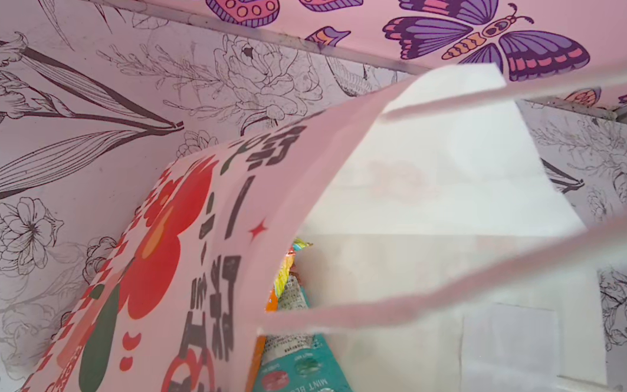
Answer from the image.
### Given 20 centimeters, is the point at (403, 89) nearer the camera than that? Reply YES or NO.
YES

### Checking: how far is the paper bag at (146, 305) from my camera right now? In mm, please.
Around 155 millimeters.

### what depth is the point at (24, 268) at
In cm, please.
Estimated at 29.0 centimeters.

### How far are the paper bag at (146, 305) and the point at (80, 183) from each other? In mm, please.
I'd say 237 millimeters.

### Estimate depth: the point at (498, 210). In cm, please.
22.0 centimeters from the camera.

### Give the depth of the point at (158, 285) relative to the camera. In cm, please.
15.6 centimeters, roughly.

